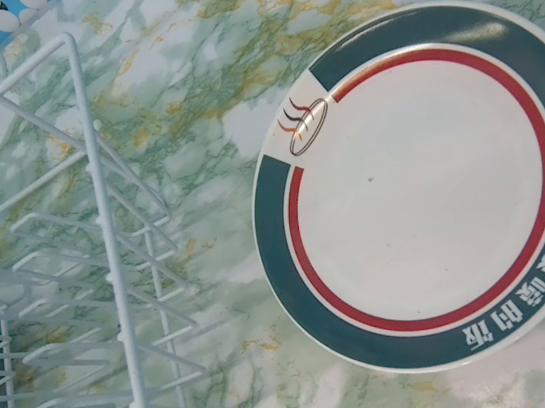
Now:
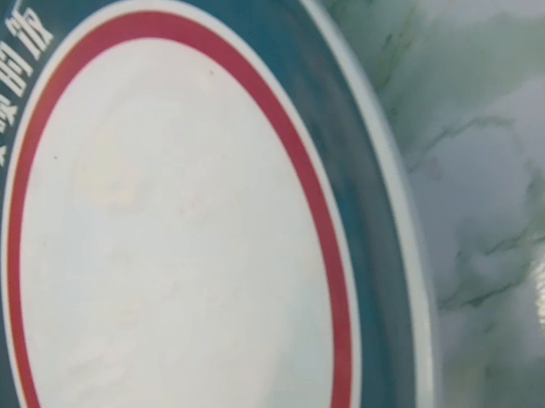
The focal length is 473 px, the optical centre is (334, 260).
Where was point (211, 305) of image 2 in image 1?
[471, 221]
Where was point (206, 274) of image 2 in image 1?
[473, 205]
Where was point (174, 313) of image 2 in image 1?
[438, 220]
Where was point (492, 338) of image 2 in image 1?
out of view
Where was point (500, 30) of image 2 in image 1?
out of view
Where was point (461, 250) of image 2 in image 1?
out of view
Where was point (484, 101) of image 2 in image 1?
out of view
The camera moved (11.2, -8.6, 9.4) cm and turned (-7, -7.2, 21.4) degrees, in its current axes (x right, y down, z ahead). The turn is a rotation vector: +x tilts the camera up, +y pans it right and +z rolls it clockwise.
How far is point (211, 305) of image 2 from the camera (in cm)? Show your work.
Same point in image 1: (471, 221)
Lens distortion: small
Without the rotation = (471, 221) rotated by (7, 7.2, -21.4) degrees = (504, 98)
Parallax in x = 504 − 211 = 293 px
Pixels from centre = 504 − 334 = 170 px
Depth = (focal length × move right − pixels from centre × move ahead) / parallax = (473 × 11.2 − 170 × 9.4) / 293 = (5297.6 − 1598) / 293 = 3699.6 / 293 = 12.6 cm
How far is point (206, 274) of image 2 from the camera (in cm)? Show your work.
Same point in image 1: (473, 205)
Lens distortion: small
Without the rotation = (473, 205) rotated by (7, 7.2, -21.4) degrees = (501, 80)
Parallax in x = 501 − 206 = 295 px
Pixels from centre = 501 − 334 = 167 px
Depth = (focal length × move right − pixels from centre × move ahead) / parallax = (473 × 11.2 − 167 × 9.4) / 295 = (5297.6 − 1569.8) / 295 = 3727.8 / 295 = 12.6 cm
